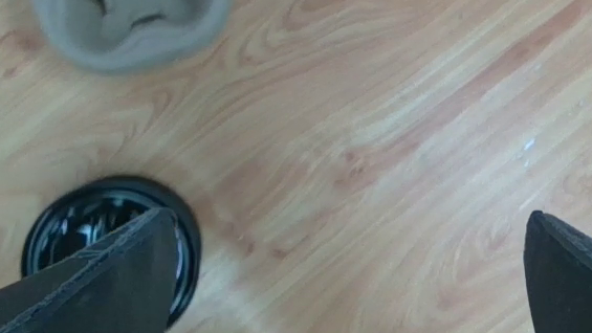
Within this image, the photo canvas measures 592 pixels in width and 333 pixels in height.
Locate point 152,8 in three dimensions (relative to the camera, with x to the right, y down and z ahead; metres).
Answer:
(-0.087, -0.097, 0.423)

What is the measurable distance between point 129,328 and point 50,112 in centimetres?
35.0

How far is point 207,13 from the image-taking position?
38.3 centimetres

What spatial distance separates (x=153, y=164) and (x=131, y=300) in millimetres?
331

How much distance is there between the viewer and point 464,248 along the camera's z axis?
0.457m

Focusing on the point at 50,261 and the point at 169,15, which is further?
the point at 169,15

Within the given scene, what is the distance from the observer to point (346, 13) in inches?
17.84

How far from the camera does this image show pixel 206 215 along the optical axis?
44.6 centimetres

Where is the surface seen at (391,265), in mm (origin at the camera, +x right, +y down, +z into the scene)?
(65, 66, 454)

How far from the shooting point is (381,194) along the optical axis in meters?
0.454

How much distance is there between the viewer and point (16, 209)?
439mm

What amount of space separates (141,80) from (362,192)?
0.160 m

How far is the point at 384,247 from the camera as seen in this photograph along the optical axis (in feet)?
1.488

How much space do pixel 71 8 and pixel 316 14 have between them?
0.154 m

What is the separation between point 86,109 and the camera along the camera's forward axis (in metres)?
0.442

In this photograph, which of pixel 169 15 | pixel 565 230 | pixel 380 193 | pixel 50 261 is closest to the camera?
pixel 565 230

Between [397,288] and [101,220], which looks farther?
[397,288]

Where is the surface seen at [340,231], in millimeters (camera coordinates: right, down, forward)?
(30, 43, 452)

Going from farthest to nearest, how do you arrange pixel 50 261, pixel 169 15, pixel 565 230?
pixel 169 15, pixel 50 261, pixel 565 230

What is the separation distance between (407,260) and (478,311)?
0.201 feet

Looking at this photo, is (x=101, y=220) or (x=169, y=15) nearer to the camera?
(x=101, y=220)

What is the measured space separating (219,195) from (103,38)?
12.0 cm

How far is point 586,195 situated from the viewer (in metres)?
0.463
